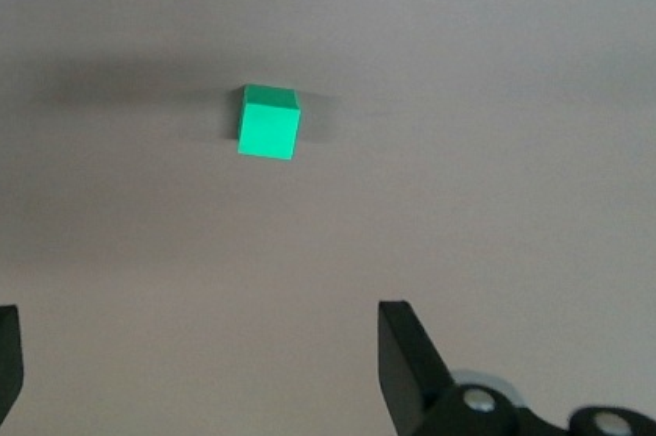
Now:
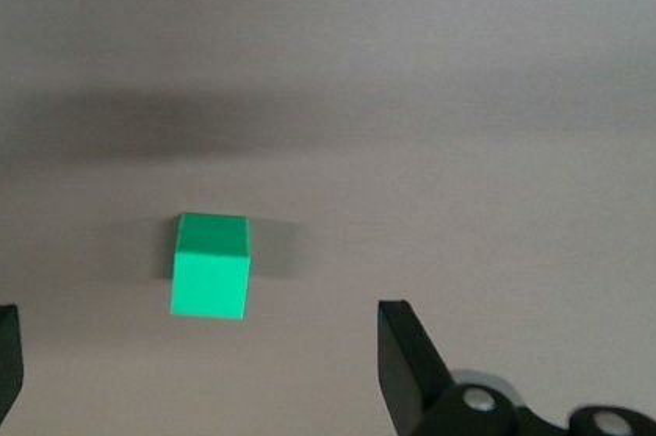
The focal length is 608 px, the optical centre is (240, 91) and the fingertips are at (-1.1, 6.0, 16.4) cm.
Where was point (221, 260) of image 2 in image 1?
[278, 110]
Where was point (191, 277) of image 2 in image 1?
[256, 122]
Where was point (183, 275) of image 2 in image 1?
[250, 121]
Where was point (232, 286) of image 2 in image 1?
[285, 132]
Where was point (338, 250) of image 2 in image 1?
[366, 120]
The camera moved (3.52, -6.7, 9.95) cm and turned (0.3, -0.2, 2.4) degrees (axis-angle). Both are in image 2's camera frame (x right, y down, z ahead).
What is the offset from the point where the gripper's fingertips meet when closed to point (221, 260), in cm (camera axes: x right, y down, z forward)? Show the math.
In image 1: (278, 110)
Lens distortion: small
With the camera's turn undone = (278, 110) rotated by (-0.3, 0.2, -2.4) degrees = (281, 112)
Disparity in y = 112 - 260 = -148 px
Pixels from centre = 112 - 91 = 21 px
Depth = (focal length * move down - pixels from centre * move ahead) / disparity = (608 * (-6.7) - 21 * 9.95) / (-148) = (-4073.6 - 208.95) / (-148) = -4282.55 / (-148) = 28.9 cm
Right of the camera = (x - centre x) * depth / focal length = (221 - 240) * 28.9 / 608 = -0.9 cm
Down from the camera = (y - centre y) * depth / focal length = (260 - 91) * 28.9 / 608 = 8.0 cm
From the fingertips = (right, down, depth) - fingertips = (-0.9, 8.0, 28.9) - (-1.1, 6.0, 16.4) = (0.2, 2.0, 12.5) cm
Between the fingers? no
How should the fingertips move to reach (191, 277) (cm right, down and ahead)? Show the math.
In image 1: (256, 122)
Lens distortion: small
With the camera's turn undone = (256, 122) rotated by (-0.3, 0.2, -2.4) degrees = (259, 124)
Disparity in y = 124 - 277 = -153 px
Pixels from centre = 124 - 91 = 33 px
Depth = (focal length * move down - pixels from centre * move ahead) / disparity = (608 * (-6.7) - 33 * 9.95) / (-153) = (-4073.6 - 328.35) / (-153) = -4401.95 / (-153) = 28.8 cm
Right of the camera = (x - centre x) * depth / focal length = (191 - 240) * 28.8 / 608 = -2.3 cm
Down from the camera = (y - centre y) * depth / focal length = (277 - 91) * 28.8 / 608 = 8.8 cm
From the fingertips = (right, down, depth) - fingertips = (-2.3, 8.8, 28.8) - (-1.1, 6.0, 16.4) = (-1.2, 2.8, 12.4) cm
Between the fingers? no
